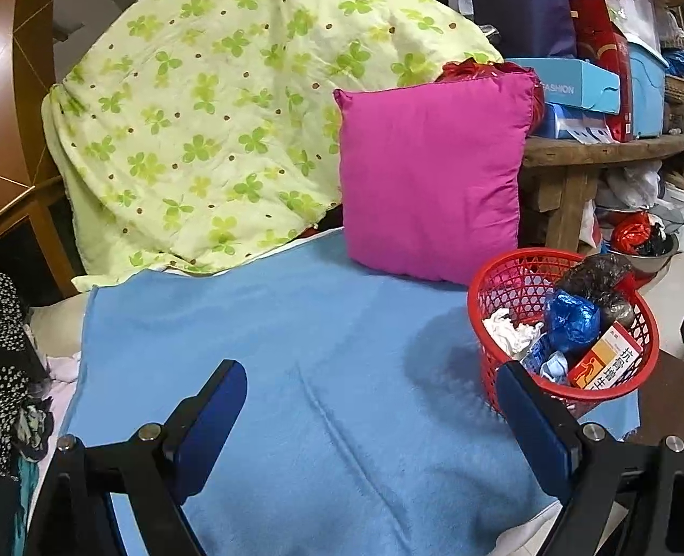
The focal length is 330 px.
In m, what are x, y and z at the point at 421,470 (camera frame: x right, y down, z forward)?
(0.080, 0.205, 0.298)

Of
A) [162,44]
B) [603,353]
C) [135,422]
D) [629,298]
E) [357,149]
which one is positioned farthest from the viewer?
[162,44]

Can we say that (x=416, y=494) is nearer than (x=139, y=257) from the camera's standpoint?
Yes

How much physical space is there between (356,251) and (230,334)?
303 mm

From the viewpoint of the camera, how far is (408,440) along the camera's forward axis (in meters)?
0.334

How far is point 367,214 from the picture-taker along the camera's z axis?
1.943 ft

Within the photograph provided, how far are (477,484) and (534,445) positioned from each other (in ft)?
0.870

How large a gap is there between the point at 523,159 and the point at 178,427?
21.95 inches

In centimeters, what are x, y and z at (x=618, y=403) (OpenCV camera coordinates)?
(39.6, 18.7, 32.2)

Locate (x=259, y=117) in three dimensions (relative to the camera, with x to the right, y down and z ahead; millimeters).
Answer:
(-280, -523, 962)

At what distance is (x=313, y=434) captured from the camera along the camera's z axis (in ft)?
1.203

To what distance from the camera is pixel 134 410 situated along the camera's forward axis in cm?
44.4

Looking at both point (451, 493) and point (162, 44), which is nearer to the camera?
point (451, 493)

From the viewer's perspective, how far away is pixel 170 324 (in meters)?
0.636

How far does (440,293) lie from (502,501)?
1.224 feet

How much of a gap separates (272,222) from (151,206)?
39.2 centimetres

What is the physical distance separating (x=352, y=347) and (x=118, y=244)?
3.053 feet

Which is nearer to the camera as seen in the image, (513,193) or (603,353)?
(603,353)

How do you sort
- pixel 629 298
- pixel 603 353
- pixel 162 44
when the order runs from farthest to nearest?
1. pixel 162 44
2. pixel 629 298
3. pixel 603 353

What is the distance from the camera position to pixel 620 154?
537 millimetres

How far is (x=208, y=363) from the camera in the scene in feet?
1.711

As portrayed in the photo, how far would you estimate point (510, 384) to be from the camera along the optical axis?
0.094 meters

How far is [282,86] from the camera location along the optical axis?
0.876 m
